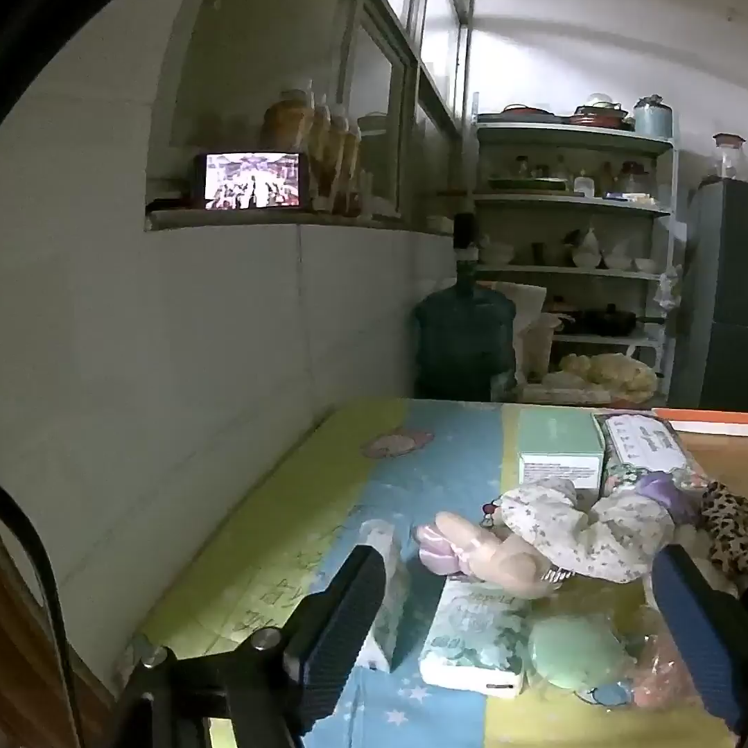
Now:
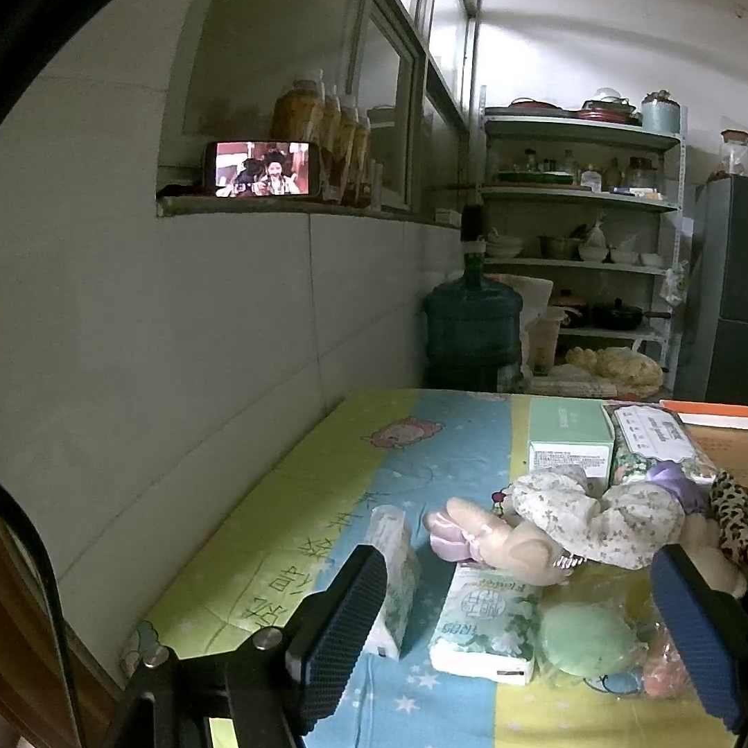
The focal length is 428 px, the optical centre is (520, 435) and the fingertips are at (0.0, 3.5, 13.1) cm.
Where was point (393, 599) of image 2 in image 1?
[383, 612]
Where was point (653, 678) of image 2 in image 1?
[642, 690]
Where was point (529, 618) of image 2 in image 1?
[518, 631]
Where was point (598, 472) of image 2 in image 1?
[588, 483]
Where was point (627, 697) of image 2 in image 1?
[616, 708]
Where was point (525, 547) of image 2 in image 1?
[513, 560]
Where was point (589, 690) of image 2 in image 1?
[579, 703]
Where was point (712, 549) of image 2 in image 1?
[703, 560]
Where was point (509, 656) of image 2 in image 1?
[498, 669]
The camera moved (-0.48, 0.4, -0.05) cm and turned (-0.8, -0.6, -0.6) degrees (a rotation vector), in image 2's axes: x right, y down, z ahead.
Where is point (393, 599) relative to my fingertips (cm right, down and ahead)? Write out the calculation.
Match in image 1: (383, 612)
Lens distortion: too large to triangulate
Depth ≈ 20.7 cm
Right of the camera ≈ -6.7 cm
Down from the camera ≈ 8.7 cm
From the fingertips = (right, down, depth) - fingertips = (-6.7, 8.7, 20.7) - (0.0, 3.5, 13.1) = (-6.7, 5.2, 7.6) cm
Between the fingers? no
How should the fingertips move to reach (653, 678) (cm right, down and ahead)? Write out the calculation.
Match in image 1: (642, 690)
Lens distortion: too large to triangulate
Depth ≈ 18.3 cm
Right of the camera ≈ 6.7 cm
Down from the camera ≈ 12.2 cm
From the fingertips = (right, down, depth) - fingertips = (6.7, 12.2, 18.3) - (0.0, 3.5, 13.1) = (6.7, 8.7, 5.2) cm
Between the fingers? no
